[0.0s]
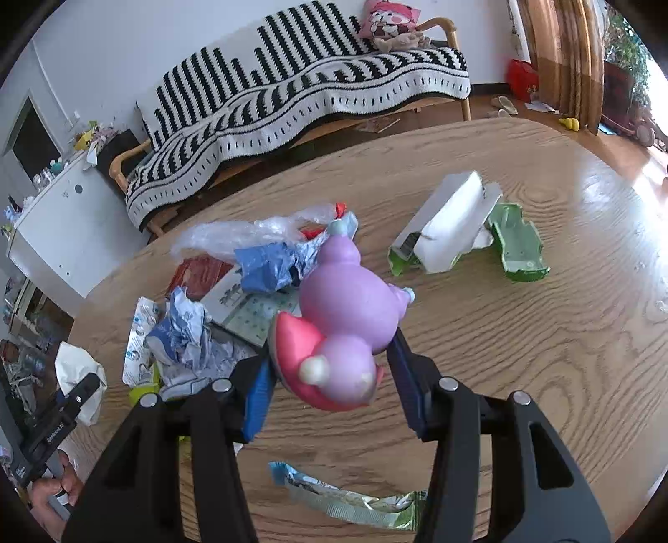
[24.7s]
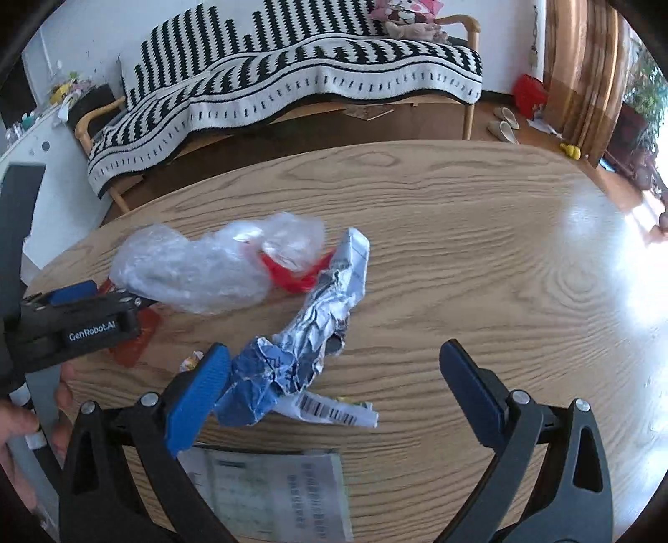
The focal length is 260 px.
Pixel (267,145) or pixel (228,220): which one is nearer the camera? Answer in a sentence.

The closer one is pixel (228,220).

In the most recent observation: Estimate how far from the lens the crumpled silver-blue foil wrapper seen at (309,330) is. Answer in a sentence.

Its depth is about 11.4 cm.

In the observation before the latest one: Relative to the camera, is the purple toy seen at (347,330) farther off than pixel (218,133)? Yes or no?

no

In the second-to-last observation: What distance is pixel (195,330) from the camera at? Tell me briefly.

Depth: 14.7 cm.

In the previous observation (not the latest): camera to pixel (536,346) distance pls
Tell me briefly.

Estimated at 12.8 cm.

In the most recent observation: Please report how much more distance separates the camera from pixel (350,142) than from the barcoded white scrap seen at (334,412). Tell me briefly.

97.8 cm more distance.

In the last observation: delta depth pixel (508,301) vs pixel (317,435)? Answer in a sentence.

Pixel (508,301) is farther by 2.5 cm.

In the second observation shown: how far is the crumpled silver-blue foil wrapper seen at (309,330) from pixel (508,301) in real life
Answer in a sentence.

My estimate is 12.7 cm.

